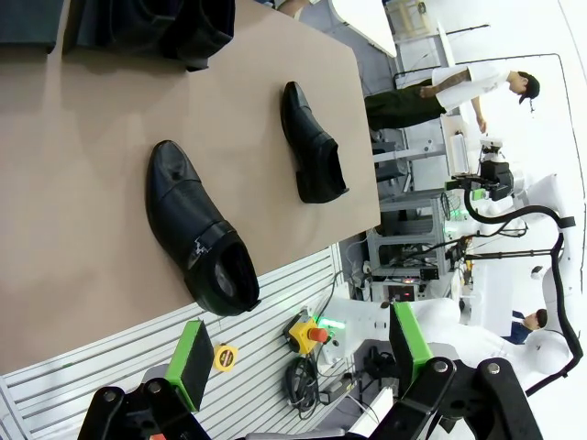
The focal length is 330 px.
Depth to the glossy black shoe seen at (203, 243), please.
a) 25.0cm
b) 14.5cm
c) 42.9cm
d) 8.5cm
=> c
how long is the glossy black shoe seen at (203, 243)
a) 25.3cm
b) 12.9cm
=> a
